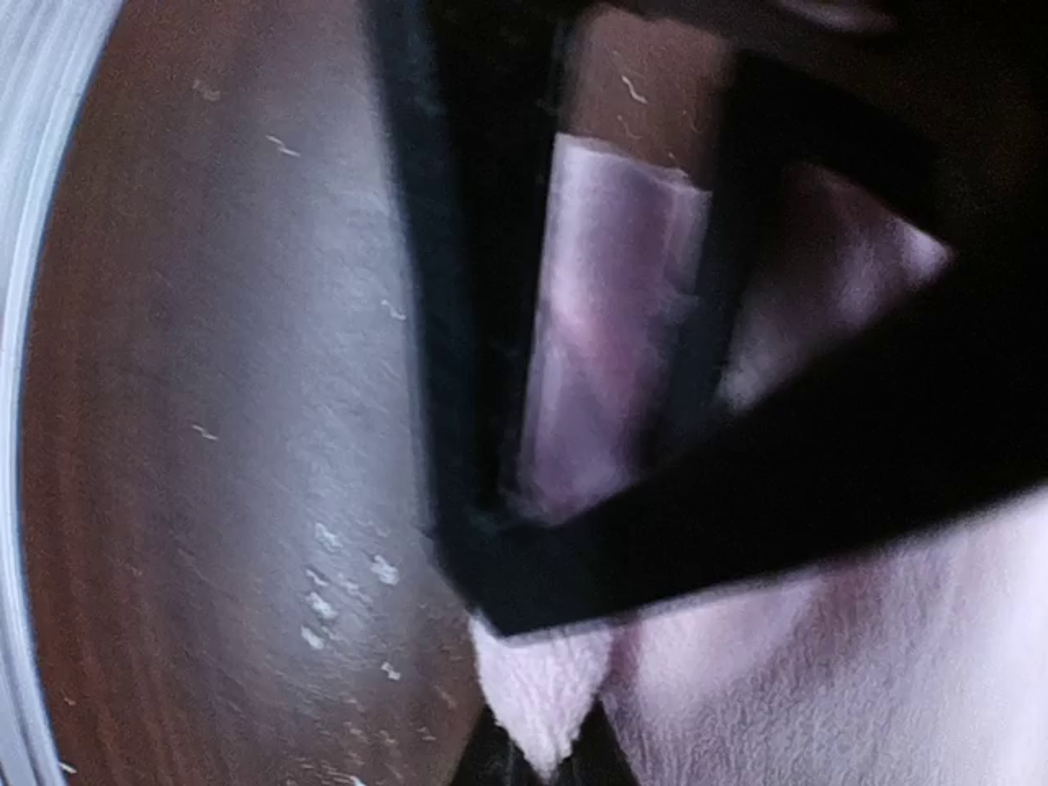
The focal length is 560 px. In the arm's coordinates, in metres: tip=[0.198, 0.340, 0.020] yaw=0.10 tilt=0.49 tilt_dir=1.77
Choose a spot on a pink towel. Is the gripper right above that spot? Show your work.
Pink towel: pixel (893, 667)
Where the gripper would land: (542, 670)
Error right in the image ≈ 0.079 m
Error up in the image ≈ -0.009 m
Image right, in the arm's axes = (cos(yaw), sin(yaw)) = (cos(0.10), sin(0.10)) = (0.995, 0.100)
Image up, in the arm's axes = (-sin(yaw), cos(yaw)) = (-0.100, 0.995)
Move = error right × image right + error up × image up = 0.079 × (0.995, 0.100) + (-0.009) × (-0.100, 0.995) = (0.080, -0.001) m
New position = tip + move = (0.198, 0.340) + (0.080, -0.001) = (0.278, 0.339) m
Length of the move = √(0.080² + (-0.001)²) = 0.080 m
Lined up (within 0.02 m)? 0.080 ≥ 0.02, so no
